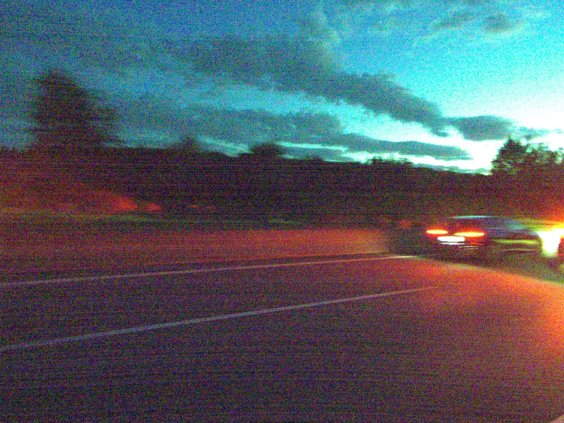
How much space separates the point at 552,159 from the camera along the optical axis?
233 ft

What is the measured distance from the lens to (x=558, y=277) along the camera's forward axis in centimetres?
582

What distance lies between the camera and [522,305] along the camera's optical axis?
5.68 metres

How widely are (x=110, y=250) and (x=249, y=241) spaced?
3.69 m

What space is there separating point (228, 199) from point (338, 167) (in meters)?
19.0

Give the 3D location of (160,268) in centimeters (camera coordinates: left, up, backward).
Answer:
(292, -133, -844)

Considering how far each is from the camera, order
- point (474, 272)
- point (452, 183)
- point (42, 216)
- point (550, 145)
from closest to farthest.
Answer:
1. point (474, 272)
2. point (42, 216)
3. point (452, 183)
4. point (550, 145)

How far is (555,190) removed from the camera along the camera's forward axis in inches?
2674

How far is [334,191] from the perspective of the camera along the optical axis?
5036cm

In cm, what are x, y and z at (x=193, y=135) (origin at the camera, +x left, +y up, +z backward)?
(1126, 931, -4451)

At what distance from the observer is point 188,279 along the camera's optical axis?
7291 millimetres

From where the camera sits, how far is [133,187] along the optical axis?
4620cm

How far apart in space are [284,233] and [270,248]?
71 cm

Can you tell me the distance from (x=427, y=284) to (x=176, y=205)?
127 feet

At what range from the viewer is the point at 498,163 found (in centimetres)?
6990

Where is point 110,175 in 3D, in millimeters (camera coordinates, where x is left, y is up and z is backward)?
(23130, 4642, -47492)

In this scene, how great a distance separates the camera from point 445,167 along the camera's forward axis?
6465 cm

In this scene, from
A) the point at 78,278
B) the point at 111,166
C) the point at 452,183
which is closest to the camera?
the point at 78,278

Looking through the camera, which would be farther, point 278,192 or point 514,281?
point 278,192

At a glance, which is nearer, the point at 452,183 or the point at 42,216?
the point at 42,216

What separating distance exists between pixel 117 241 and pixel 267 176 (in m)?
37.2

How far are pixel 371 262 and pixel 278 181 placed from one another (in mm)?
35822

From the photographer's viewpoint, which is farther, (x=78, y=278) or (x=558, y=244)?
(x=78, y=278)
